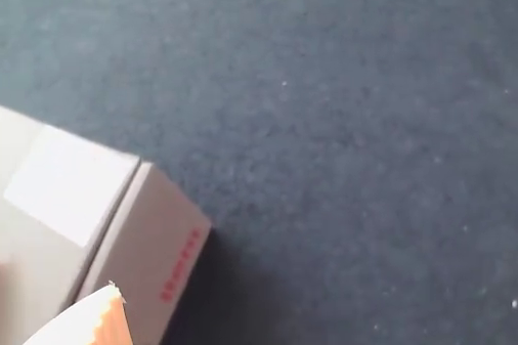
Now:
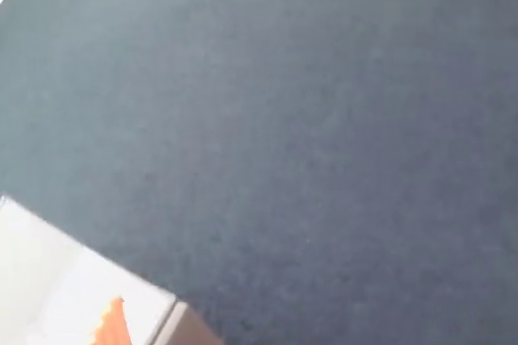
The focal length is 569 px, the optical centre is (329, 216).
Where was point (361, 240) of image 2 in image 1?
[341, 92]
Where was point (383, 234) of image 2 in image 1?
[363, 86]
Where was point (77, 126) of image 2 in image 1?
[47, 21]
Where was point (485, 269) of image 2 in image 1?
[475, 118]
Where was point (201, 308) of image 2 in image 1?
[176, 178]
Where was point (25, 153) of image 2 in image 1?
out of view
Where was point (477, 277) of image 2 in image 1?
[467, 126]
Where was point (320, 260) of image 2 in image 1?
[299, 116]
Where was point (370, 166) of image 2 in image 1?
[346, 20]
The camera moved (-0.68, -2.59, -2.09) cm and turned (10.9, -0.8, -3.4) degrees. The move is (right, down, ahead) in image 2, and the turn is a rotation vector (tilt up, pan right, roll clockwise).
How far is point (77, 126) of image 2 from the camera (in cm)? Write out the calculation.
In image 1: (47, 21)
Lens distortion: too large to triangulate
Depth by eye ≈ 48.7 cm
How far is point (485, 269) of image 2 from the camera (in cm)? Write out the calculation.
In image 1: (475, 118)
Lens distortion: too large to triangulate
Depth by eye ≈ 35.9 cm
